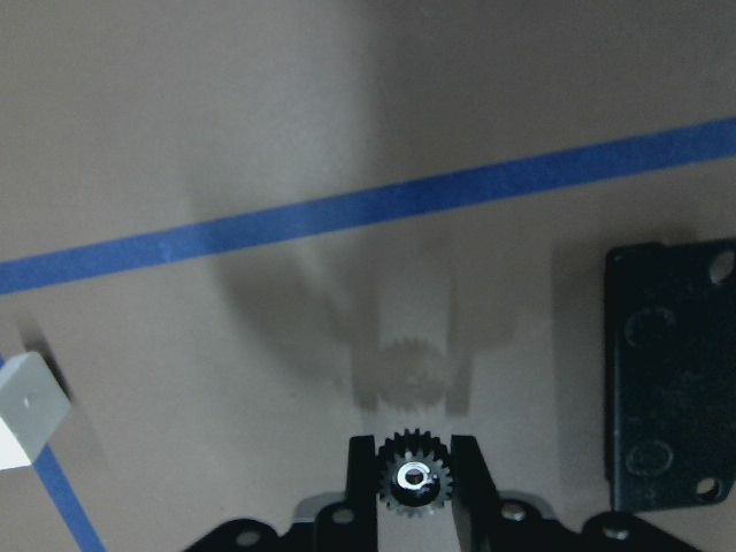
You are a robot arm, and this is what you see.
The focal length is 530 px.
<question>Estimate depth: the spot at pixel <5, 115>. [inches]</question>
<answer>5.6 in</answer>
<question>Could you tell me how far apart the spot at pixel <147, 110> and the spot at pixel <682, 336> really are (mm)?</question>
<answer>155 mm</answer>
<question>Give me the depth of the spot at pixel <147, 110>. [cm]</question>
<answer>13.9 cm</answer>
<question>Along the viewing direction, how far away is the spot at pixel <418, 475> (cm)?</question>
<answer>14.9 cm</answer>
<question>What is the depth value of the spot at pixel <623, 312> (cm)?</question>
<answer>14.4 cm</answer>
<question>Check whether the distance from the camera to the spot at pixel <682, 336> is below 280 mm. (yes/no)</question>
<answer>yes</answer>
